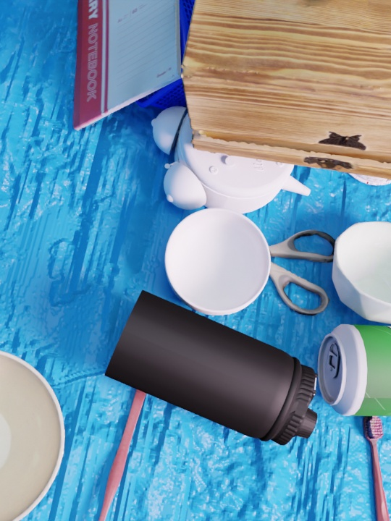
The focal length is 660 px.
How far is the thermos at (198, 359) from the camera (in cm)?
61.8
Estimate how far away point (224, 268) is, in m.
0.64
